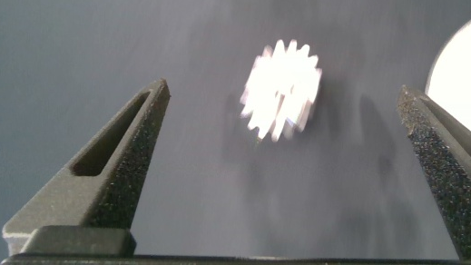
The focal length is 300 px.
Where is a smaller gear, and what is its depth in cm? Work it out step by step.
Pixel: (278, 98)
Endpoints: (248, 78), (313, 103)
Size in the image = sqrt((313 - 248)**2 + (103 - 78)**2) = 70 px
Actual size ~ 5.1 cm
Distance = focal length * actual size / size in the image = 300 * 5.1 / 70 = 21.9 cm
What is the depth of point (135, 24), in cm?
24.5
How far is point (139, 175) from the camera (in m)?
0.095
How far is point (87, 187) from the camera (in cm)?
7.3
